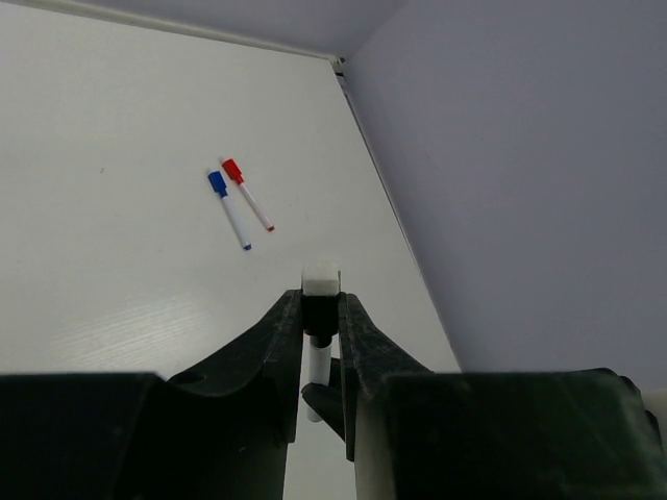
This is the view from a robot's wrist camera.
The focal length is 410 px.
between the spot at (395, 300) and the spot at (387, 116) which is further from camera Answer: spot at (387, 116)
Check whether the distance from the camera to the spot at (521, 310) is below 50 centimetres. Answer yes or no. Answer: no
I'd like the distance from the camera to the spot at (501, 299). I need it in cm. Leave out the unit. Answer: 69.0
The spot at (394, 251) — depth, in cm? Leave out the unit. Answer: 70.2
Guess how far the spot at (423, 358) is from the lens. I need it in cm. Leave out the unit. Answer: 66.2
